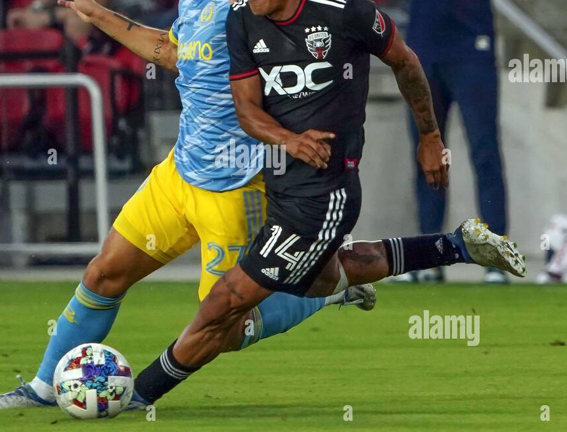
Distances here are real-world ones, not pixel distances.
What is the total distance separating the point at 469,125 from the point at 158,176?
5568 millimetres

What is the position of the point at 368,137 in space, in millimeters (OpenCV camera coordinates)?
(763, -710, 14064)

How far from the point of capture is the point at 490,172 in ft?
39.8

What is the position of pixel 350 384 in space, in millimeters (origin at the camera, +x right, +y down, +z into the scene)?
(329, 825, 7689)

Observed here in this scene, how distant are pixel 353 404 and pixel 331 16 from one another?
174cm

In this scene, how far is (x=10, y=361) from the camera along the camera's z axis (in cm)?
846

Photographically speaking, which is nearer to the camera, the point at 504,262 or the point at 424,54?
the point at 504,262

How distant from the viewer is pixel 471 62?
12.2 m

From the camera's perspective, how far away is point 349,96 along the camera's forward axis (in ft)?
22.2

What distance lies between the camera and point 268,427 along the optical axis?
6368 millimetres

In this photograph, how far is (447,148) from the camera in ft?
44.7

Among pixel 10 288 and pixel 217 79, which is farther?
pixel 10 288

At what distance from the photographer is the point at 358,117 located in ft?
22.4

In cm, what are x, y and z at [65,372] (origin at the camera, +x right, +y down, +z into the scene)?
(-92, 66, 656)

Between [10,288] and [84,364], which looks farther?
[10,288]

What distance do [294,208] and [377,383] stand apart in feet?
4.62

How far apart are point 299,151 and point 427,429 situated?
48.9 inches

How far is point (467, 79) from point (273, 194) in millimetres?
5713

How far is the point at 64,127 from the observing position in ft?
42.8

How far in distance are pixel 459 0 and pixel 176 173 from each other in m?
5.83

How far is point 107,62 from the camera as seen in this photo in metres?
13.5
